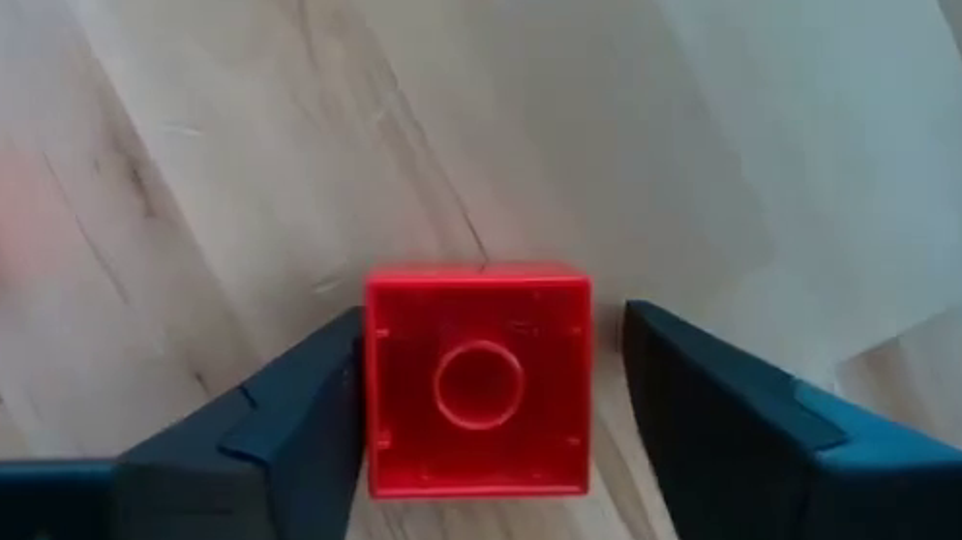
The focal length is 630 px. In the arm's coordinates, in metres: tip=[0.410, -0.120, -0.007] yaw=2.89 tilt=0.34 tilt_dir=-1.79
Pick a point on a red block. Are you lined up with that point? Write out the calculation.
Red block: at (479, 380)
Spot straight below the gripper: (505, 329)
Gap right in the picture ~ -0.005 m
Gap up in the picture ~ -0.004 m
Picture right, in the arm's axes = (cos(yaw), sin(yaw)) = (cos(2.89), sin(2.89)) = (-0.969, 0.249)
Picture up, in the arm's axes = (-sin(yaw), cos(yaw)) = (-0.249, -0.969)
Move = gap right * picture right + gap up * picture up = -0.005 * (-0.969, 0.249) + (-0.004) * (-0.249, -0.969) = (0.006, 0.003) m
Target = tip + move = (0.410, -0.120) + (0.006, 0.003) = (0.416, -0.117) m
Distance to move = sqrt(0.006**2 + 0.003**2) = 0.007 m
Lined up (within 0.02 m)? 0.007 < 0.02, so yes
